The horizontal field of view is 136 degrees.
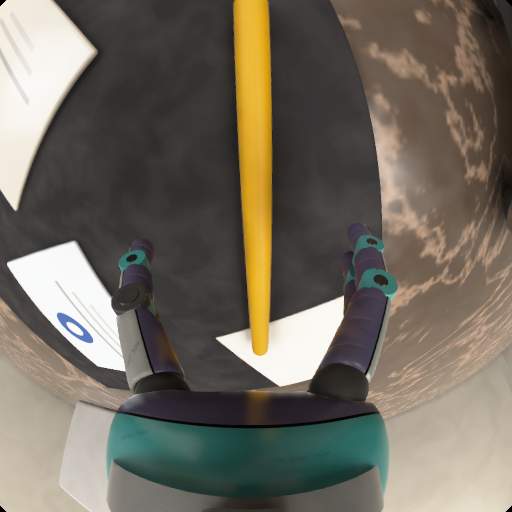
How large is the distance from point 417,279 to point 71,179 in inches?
15.74

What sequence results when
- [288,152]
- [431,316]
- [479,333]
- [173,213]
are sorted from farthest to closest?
[479,333]
[431,316]
[173,213]
[288,152]

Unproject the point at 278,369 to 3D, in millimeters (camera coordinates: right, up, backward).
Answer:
(37, -187, -321)

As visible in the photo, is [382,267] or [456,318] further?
[456,318]

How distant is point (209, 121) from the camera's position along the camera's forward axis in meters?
0.12

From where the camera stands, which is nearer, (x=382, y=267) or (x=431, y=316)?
(x=382, y=267)

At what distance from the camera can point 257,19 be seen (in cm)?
6.5

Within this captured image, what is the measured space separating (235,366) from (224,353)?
0.157 ft

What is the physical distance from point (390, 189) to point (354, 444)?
192mm

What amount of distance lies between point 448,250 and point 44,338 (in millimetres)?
813

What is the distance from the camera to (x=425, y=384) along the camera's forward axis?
68.3 cm

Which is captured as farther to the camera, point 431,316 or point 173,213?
point 431,316

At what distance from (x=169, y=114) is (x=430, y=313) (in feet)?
1.47

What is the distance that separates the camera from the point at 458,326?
341mm

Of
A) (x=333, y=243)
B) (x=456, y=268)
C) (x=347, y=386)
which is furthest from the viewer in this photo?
(x=456, y=268)

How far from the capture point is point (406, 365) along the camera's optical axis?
42.9 centimetres

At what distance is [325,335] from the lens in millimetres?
262

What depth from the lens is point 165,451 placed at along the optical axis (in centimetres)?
2.5

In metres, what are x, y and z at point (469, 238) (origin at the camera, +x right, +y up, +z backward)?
(0.292, 0.024, -0.191)

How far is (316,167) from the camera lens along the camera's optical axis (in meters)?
0.14

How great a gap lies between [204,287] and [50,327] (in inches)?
15.61

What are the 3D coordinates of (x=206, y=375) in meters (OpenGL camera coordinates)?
(-0.089, -0.215, -0.341)

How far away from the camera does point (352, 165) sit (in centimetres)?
13.7
